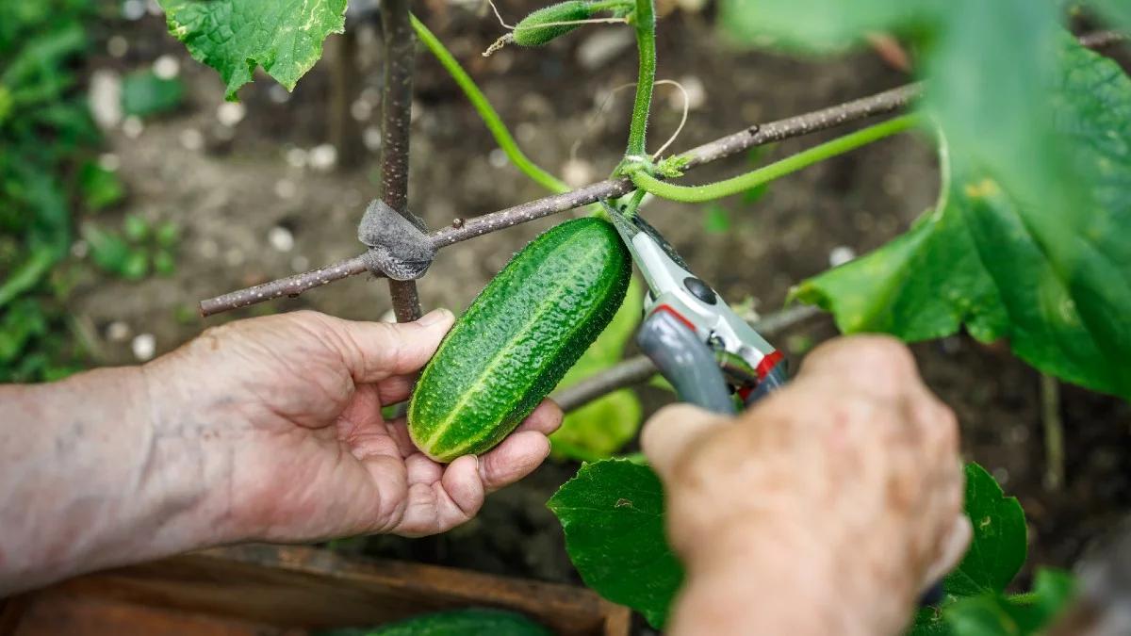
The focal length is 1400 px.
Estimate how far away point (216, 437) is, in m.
0.57
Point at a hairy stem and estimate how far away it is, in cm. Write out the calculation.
Pixel: (774, 167)
Edges: (638, 187), (918, 119)
Span in pixels = sqrt((918 - 638)^2 + (187 - 119)^2) = 288 px
Actual span: about 12.2 cm
Distance = focal length * actual span / span in pixels = 1400 * 12.2 / 288 = 59.3 cm
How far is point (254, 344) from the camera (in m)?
0.58
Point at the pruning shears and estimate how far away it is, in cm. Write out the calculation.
Pixel: (696, 328)
Edges: (605, 206), (750, 403)
Span in pixels = sqrt((750 - 605)^2 + (403 - 206)^2) = 245 px
Actual span: about 9.3 cm
Distance = focal length * actual span / span in pixels = 1400 * 9.3 / 245 = 53.1 cm
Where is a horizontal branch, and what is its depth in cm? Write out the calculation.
Pixel: (579, 197)
Edges: (200, 310), (918, 89)
Span in pixels = sqrt((918 - 200)^2 + (310 - 89)^2) = 751 px
Actual span: about 30.6 cm
Distance = focal length * actual span / span in pixels = 1400 * 30.6 / 751 = 57.0 cm
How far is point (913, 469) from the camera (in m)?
0.45
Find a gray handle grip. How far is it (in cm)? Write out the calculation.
Pixel: (685, 362)
Edges: (647, 318), (730, 415)
Span in pixels = sqrt((730 - 647)^2 + (415 - 318)^2) = 128 px
Actual span: about 4.7 cm
Distance = focal length * actual span / span in pixels = 1400 * 4.7 / 128 = 51.4 cm
